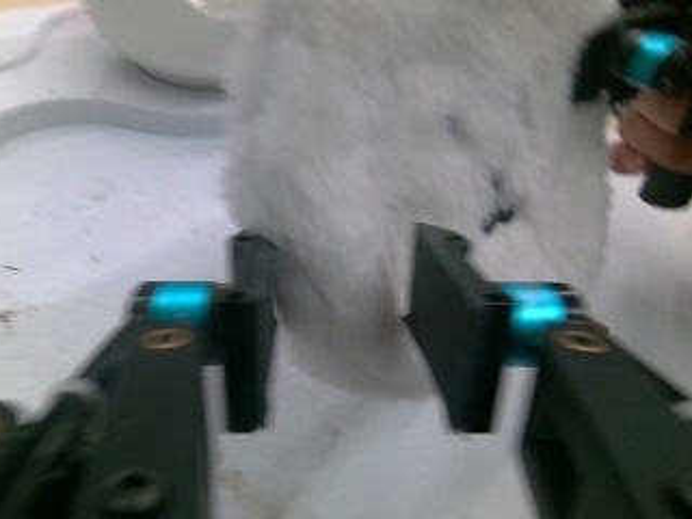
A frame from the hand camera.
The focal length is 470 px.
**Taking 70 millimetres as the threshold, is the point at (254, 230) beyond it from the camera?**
yes

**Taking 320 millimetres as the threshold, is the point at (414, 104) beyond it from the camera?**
no

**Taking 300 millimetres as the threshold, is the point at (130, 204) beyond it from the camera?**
no

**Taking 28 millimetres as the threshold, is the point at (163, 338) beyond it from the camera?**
yes

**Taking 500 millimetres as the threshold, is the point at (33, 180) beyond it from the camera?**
no

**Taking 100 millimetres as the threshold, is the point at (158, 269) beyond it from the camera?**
yes

